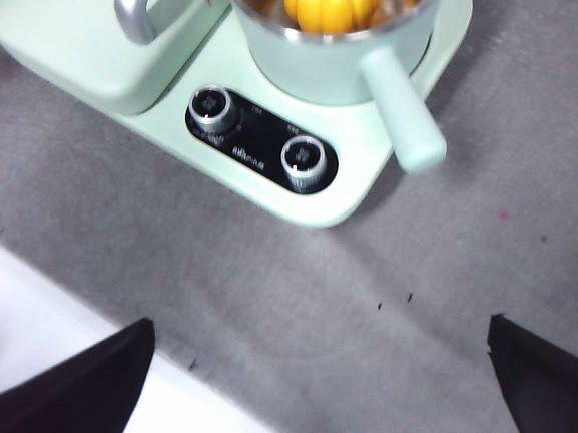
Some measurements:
[request] Quick one: depth of the pumpkin at pixel (323, 8)? No need to be exact.
[reply] Estimated at 321 mm.
[request] Estimate how far the lid at pixel (62, 29) sits to the left or right of the gripper tips. No need to be exact.
[reply] That's 203 mm left.
[request] If the hand keeps moving straight where it points, how far until the fingertips are level with the lid at pixel (62, 29)? No need to be exact.
[reply] 283 mm forward.
[request] Identify whether the steel pot at pixel (354, 68) is left or right of the gripper in the image.
[reply] Right for the steel pot at pixel (354, 68).
[request] camera view, up or down, to get the fingers pointed at the pumpkin at pixel (323, 8)
[reply] It has to go up to point at the pumpkin at pixel (323, 8).
[request] Quick check: fingertips to the steel pot at pixel (354, 68), along the approach axis, how far? No need to be exact.
[reply] 222 mm forward.
[request] What vertical correction in the tool frame aligns the tool tip with the steel pot at pixel (354, 68)? No need to be exact.
[reply] 59 mm up.
